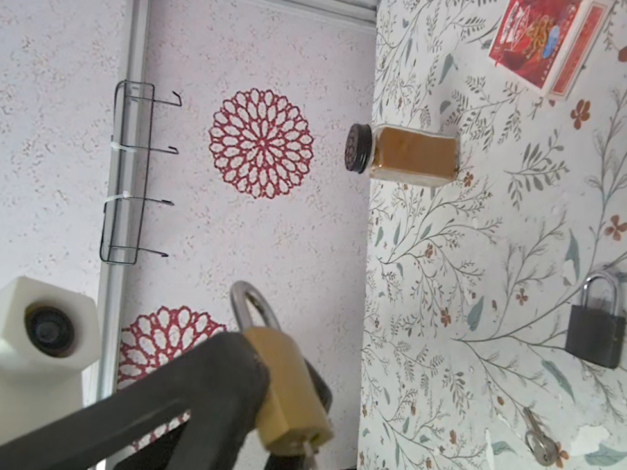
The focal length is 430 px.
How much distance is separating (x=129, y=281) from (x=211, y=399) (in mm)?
609

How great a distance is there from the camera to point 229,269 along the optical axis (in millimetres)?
683

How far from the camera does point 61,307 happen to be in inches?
6.55

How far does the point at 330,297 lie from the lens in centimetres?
71.6

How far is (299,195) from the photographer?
726 millimetres

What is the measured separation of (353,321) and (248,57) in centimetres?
44.5

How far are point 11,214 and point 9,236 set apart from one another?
0.093ft

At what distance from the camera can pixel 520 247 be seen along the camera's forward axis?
1.059 feet

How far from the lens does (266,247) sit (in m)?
0.70

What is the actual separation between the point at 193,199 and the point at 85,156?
15.9cm

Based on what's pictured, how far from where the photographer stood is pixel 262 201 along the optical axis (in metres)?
0.71

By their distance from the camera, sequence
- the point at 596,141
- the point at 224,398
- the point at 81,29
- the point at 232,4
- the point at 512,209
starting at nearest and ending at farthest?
the point at 224,398 → the point at 596,141 → the point at 512,209 → the point at 81,29 → the point at 232,4

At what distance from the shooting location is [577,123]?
0.931 feet

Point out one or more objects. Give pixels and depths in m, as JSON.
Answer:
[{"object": "spare key", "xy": [539, 438], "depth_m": 0.274}, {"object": "black padlock", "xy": [595, 326], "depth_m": 0.239}]

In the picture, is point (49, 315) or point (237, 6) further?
point (237, 6)

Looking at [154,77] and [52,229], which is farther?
[154,77]

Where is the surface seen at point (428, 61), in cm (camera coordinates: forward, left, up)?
(51.5, -13.6, 18.8)

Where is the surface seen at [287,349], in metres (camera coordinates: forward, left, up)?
(0.101, 0.006, -0.026)
